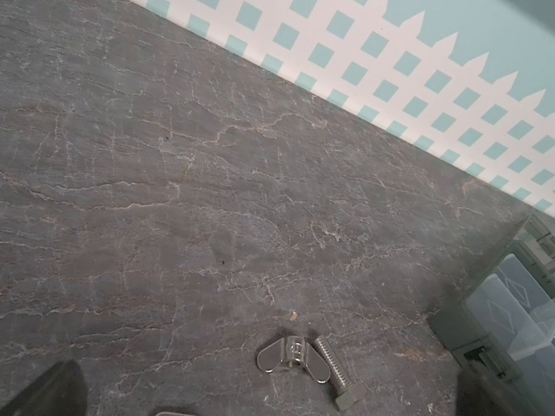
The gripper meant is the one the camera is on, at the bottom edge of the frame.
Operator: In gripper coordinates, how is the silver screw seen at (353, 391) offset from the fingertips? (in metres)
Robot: It's 0.071 m to the right, 0.187 m down and 0.128 m forward.
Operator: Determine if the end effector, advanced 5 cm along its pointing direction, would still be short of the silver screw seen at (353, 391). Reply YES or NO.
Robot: YES
